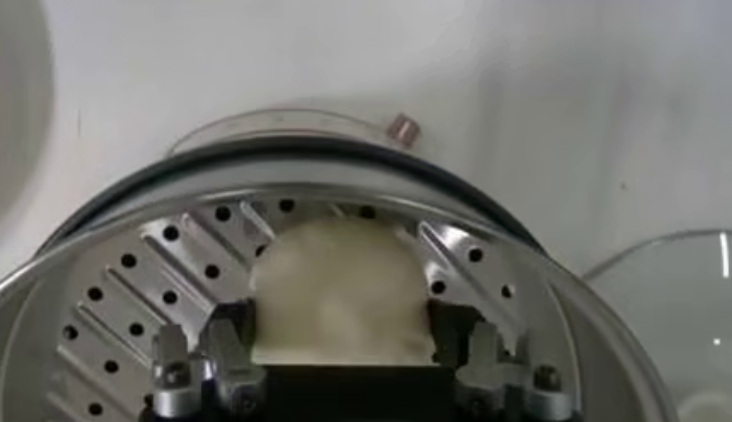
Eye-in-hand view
- Does the spot at pixel column 82, row 265 lie farther from the camera than the spot at pixel column 630, row 272?
- Nope.
- Distance, the perforated tray @ column 115, row 315 to the spot at pixel column 316, row 349? Don't use digits.
- Ten centimetres.
- What distance is there between the spot at pixel column 149, row 330 and the spot at pixel column 683, row 5? Don't use digits.
- Forty centimetres.
